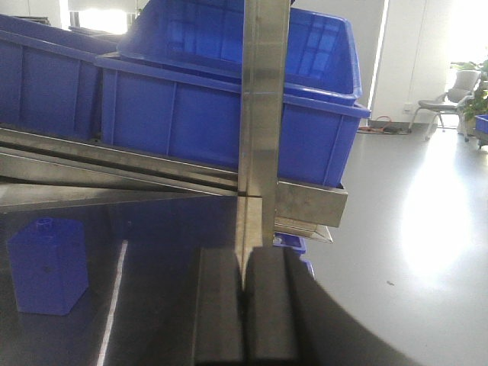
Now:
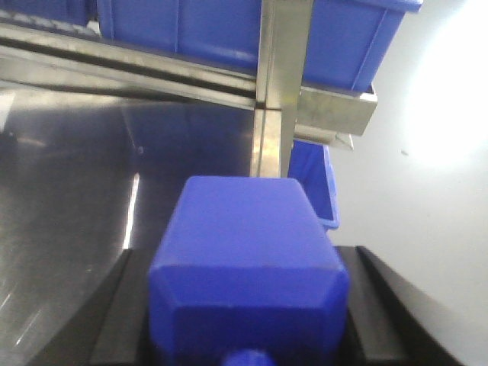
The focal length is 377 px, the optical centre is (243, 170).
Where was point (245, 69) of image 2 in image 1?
[228, 167]
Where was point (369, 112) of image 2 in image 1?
[342, 203]
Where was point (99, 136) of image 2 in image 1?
[90, 216]
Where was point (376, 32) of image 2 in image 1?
[337, 135]
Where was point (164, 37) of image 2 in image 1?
[157, 142]
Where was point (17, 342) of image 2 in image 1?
out of view
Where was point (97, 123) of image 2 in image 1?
[89, 207]
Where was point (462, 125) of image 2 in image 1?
[441, 256]
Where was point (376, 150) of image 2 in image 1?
[362, 280]
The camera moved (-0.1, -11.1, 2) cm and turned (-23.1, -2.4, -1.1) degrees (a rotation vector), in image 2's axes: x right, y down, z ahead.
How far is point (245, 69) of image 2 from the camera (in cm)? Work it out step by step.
In image 1: (228, 167)
Lens distortion: small
With the camera's turn undone = (228, 167) rotated by (23.1, 2.4, 1.1) degrees = (245, 6)
Parallax in y = 6 - 69 = -63 px
Pixels from centre = 6 - 170 = -164 px
Depth = (focal length * move down - pixels from centre * move ahead) / parallax = (377 * (-11.1) - (-164) * 2) / (-63) = (-4184.7 - (-328)) / (-63) = -3856.7 / (-63) = 61.2 cm
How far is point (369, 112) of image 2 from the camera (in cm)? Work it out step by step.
In image 1: (342, 203)
Lens distortion: small
With the camera's turn undone = (342, 203) rotated by (23.1, 2.4, 1.1) degrees = (365, 48)
Parallax in y = 48 - 112 = -64 px
Pixels from centre = 48 - 170 = -122 px
Depth = (focal length * move down - pixels from centre * move ahead) / parallax = (377 * (-11.1) - (-122) * 2) / (-64) = (-4184.7 - (-244)) / (-64) = -3940.7 / (-64) = 61.6 cm
